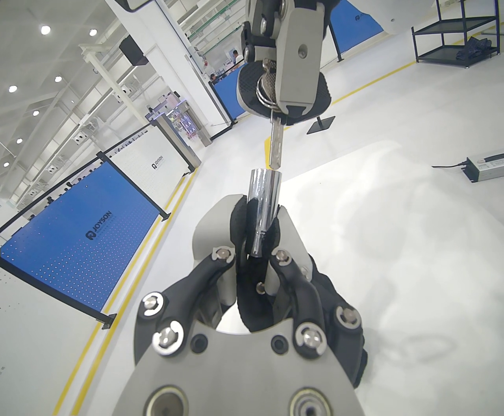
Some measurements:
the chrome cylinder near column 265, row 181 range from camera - 10.6 cm
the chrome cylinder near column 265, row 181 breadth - 1.7 cm
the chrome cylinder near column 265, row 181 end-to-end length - 5.0 cm
